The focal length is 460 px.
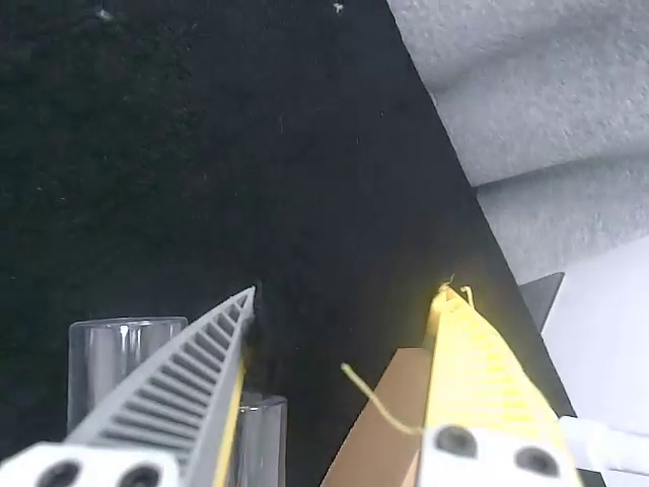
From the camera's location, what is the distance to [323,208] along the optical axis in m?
0.282

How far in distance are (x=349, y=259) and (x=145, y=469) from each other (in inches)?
8.83

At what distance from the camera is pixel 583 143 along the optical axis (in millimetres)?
390

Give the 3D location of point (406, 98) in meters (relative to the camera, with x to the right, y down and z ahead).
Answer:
(0.071, -0.108, 0.358)

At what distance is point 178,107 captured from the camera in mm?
232

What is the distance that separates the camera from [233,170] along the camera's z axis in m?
0.246

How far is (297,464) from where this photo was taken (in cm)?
24.0

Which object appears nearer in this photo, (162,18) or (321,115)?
(162,18)

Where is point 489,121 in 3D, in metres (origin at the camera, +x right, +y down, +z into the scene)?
(0.160, -0.106, 0.422)

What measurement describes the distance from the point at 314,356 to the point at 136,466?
0.194m

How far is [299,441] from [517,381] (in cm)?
17.6

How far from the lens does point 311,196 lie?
278mm

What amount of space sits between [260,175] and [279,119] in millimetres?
40

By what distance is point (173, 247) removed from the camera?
217mm

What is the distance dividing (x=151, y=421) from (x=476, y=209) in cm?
35.9

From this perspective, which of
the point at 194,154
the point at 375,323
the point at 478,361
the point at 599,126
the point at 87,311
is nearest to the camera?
the point at 478,361

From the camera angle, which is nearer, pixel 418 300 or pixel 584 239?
pixel 418 300

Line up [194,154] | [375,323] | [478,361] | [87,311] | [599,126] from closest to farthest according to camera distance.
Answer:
[478,361]
[87,311]
[194,154]
[375,323]
[599,126]

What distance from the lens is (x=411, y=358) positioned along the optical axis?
0.971ft

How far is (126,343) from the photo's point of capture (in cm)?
16.0

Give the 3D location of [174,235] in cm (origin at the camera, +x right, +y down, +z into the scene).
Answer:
(-6.6, -0.1, 21.9)

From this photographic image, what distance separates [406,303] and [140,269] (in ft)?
0.595

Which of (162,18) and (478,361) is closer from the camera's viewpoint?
(478,361)
